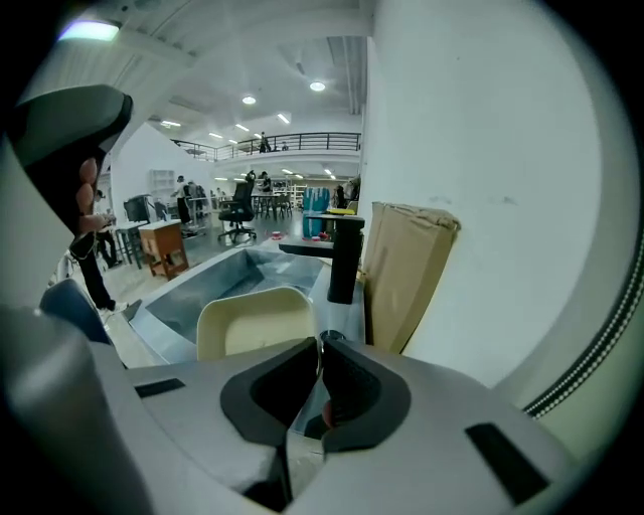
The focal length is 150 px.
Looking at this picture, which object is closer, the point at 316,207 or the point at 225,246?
the point at 225,246

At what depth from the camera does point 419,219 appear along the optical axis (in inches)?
5.78

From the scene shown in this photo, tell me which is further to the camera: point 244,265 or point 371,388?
point 244,265

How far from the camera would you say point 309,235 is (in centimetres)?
277.9

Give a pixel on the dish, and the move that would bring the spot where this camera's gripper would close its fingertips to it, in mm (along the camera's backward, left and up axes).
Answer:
(257, 322), offset (-28, 57, -9)

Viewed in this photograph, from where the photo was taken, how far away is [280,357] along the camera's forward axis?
74 mm

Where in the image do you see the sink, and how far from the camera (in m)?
(201, 287), 0.390 m

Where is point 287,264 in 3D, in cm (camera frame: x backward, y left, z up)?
(-56.7, 13.3, -2.0)

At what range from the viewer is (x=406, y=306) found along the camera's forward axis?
148mm

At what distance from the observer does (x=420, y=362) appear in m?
0.065

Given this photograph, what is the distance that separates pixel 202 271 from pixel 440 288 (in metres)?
0.545

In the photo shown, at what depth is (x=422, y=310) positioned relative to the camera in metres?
0.129

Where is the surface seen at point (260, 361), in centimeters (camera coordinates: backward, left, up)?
(-6.8, 3.3, -5.5)

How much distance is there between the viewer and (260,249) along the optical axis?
1.902 ft

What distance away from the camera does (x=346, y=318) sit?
0.275 meters

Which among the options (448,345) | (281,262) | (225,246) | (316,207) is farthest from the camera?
(316,207)

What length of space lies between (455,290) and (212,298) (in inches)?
23.24

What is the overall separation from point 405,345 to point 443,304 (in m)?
0.079

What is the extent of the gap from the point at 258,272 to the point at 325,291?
1.252 feet
